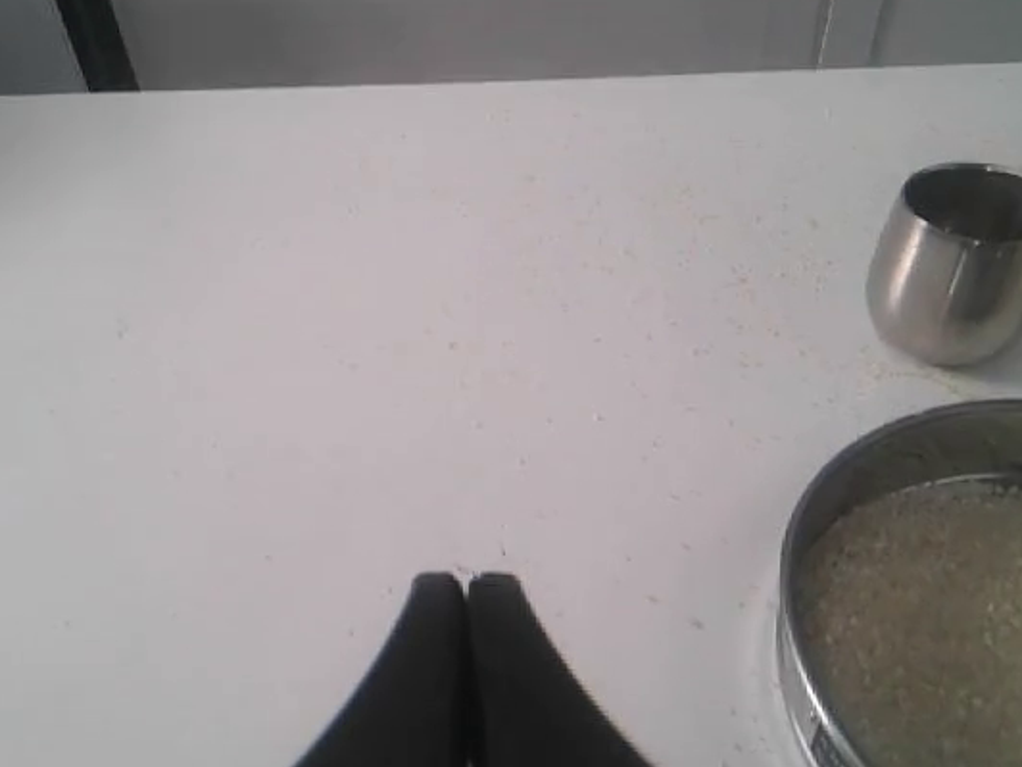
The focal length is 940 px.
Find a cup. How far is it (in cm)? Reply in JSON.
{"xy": [967, 250], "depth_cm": 39.6}
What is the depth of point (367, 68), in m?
1.08
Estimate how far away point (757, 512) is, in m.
0.39
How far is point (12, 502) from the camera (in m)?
0.42
